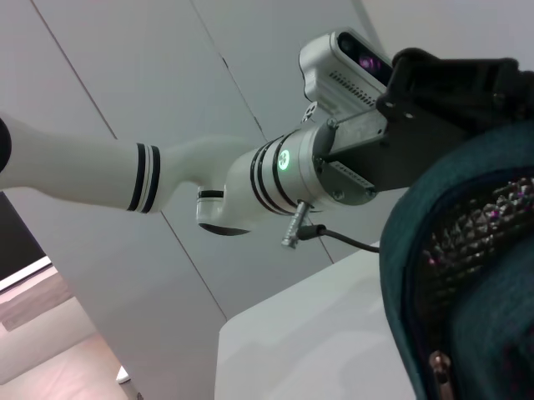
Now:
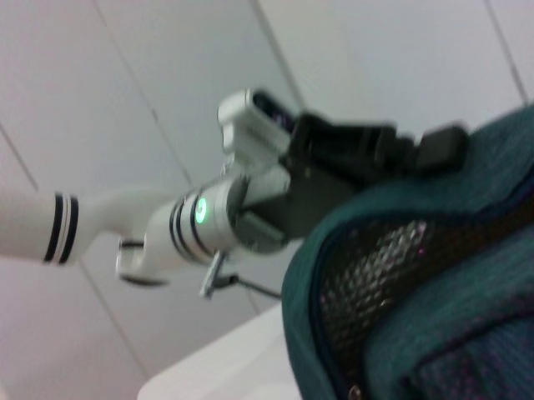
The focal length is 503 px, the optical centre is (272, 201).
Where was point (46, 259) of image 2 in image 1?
[130, 209]
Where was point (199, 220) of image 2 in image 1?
[282, 170]
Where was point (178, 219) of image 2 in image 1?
[259, 169]
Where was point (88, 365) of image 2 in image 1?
[171, 306]
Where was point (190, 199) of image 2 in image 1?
[272, 148]
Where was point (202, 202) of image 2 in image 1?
[285, 151]
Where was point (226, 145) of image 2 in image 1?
[308, 91]
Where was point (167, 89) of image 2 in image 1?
[240, 35]
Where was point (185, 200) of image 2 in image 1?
[266, 149]
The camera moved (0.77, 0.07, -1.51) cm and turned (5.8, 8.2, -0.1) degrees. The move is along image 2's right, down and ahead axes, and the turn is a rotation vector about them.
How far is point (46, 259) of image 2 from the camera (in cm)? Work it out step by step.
Same point in image 1: (130, 209)
Lens distortion: small
With the camera's turn undone = (130, 209) rotated by (-5.8, -8.2, 0.1) degrees = (47, 262)
Parallax in y = 262 − 259 = 3 px, too small to triangulate
Depth ≈ 42.1 cm
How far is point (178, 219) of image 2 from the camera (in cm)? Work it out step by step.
Same point in image 1: (259, 169)
Lens distortion: small
With the camera's turn undone = (259, 169) rotated by (-5.8, -8.2, 0.1) degrees = (186, 220)
Parallax in x = 186 − 178 = 8 px, too small to triangulate
Depth ≈ 38.3 cm
